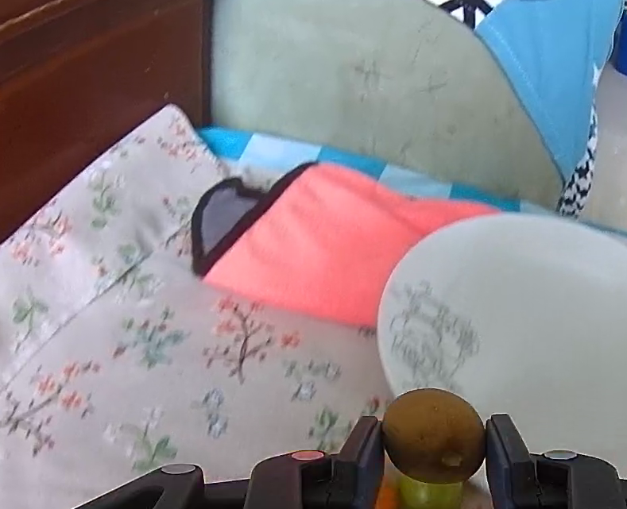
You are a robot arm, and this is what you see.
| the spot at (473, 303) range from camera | 32.3 centimeters. |
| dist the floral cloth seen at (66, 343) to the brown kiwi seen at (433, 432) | 24.3 centimeters. |
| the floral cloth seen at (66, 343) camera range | 31.1 centimeters. |
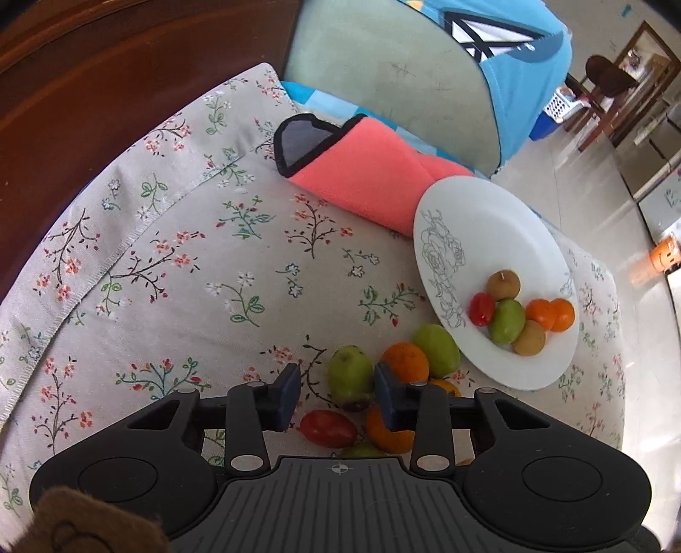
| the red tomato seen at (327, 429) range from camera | 15.4 centimeters. |
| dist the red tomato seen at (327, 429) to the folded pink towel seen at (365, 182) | 18.2 centimeters. |
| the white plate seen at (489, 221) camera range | 27.9 centimeters. |
